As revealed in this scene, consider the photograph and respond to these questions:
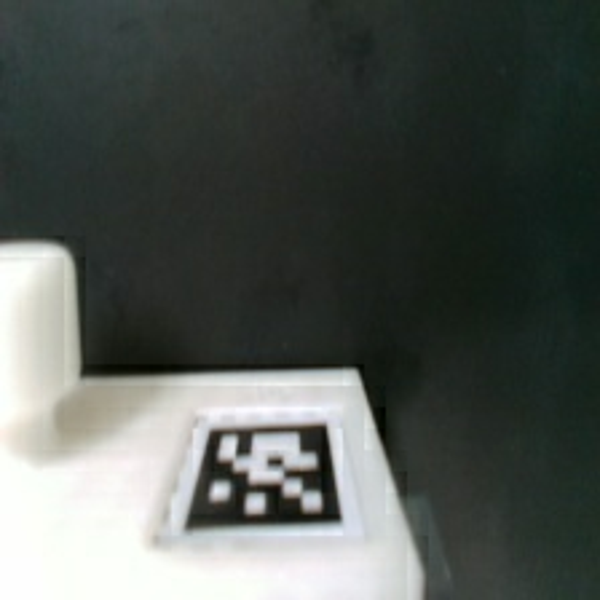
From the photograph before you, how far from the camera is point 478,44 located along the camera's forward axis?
8.6cm

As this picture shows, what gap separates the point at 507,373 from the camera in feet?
0.31

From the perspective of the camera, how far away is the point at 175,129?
0.09 m

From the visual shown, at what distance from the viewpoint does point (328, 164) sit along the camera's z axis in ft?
0.29

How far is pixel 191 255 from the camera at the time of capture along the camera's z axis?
88mm

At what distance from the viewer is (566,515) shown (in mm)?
101

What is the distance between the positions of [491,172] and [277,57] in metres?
0.05

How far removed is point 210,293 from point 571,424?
8.4cm

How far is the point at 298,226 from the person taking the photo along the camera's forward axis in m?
0.09

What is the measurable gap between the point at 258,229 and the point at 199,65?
0.02m

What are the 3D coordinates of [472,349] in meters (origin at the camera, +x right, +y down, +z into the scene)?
(0.037, 0.007, 0.094)

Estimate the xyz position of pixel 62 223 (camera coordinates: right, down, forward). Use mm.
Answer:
(-49, -8, 86)

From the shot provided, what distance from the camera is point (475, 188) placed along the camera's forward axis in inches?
3.53

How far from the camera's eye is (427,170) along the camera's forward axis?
3.49 inches

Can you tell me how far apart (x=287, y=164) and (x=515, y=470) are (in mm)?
66

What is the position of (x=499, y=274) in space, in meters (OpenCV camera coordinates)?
(0.043, -0.003, 0.092)

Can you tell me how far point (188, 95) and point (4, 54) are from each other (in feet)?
0.12
